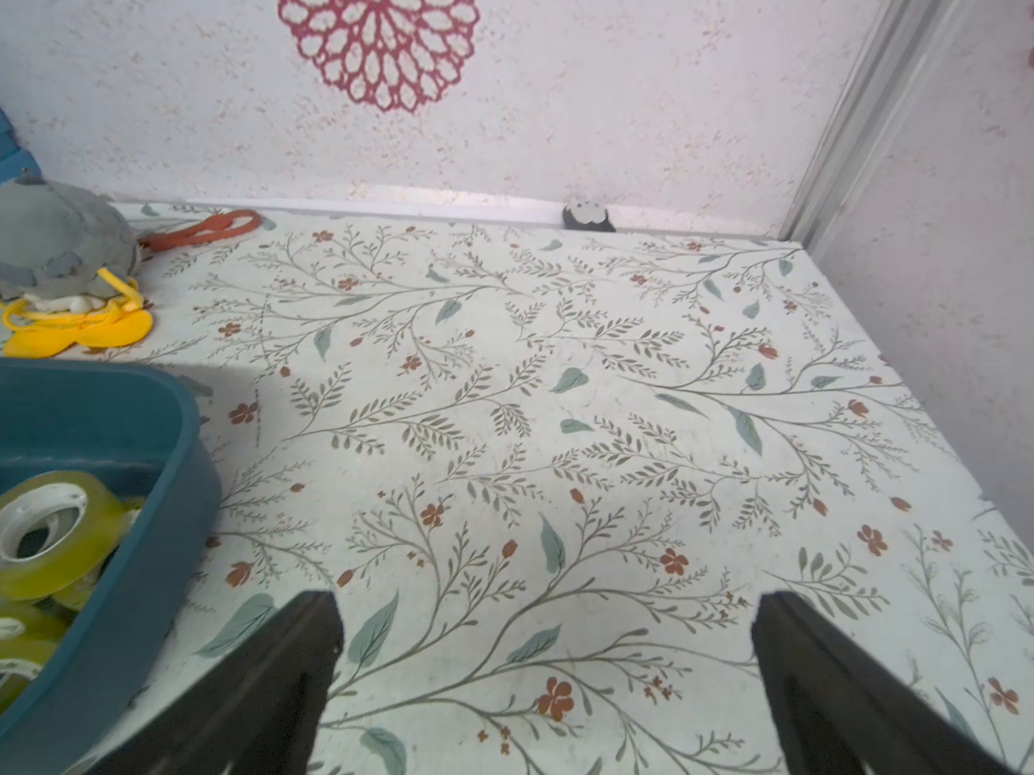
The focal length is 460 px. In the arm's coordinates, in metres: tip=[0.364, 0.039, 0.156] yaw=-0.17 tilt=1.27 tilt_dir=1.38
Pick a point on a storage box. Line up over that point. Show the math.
Storage box: pixel (184, 412)
Where the gripper would land: (515, 746)
Error right in the image: about -0.166 m
Error up in the image: about 0.102 m
Image right, in the arm's axes = (cos(yaw), sin(yaw)) = (cos(-0.17), sin(-0.17)) = (0.986, -0.169)
Image up, in the arm's axes = (-sin(yaw), cos(yaw)) = (0.169, 0.986)
Move = error right * image right + error up * image up = -0.166 * (0.986, -0.169) + 0.102 * (0.169, 0.986) = (-0.146, 0.129) m
Target = tip + move = (0.364, 0.039) + (-0.146, 0.129) = (0.218, 0.168) m
Distance to move = sqrt((-0.146)^2 + 0.129^2) = 0.195 m
Lined up before the move (within 0.02 m)? 0.195 >= 0.02, so no
